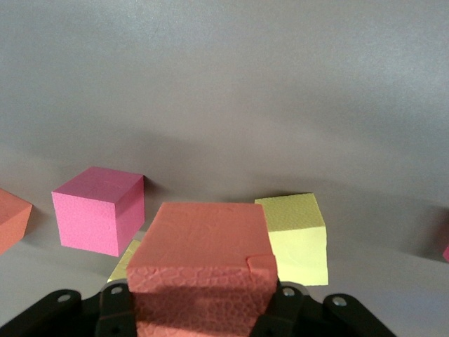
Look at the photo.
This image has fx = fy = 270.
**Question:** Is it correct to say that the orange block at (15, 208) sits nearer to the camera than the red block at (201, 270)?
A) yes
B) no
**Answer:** B

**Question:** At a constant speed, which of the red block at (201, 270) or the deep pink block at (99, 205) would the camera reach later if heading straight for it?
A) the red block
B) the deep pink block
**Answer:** B

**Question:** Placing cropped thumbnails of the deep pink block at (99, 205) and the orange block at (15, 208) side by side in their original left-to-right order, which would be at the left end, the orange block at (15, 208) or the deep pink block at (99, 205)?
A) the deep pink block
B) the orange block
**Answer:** B

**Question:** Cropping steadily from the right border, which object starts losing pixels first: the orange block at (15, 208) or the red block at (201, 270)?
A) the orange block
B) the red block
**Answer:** B

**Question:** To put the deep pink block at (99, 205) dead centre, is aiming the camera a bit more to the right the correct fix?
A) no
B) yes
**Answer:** A

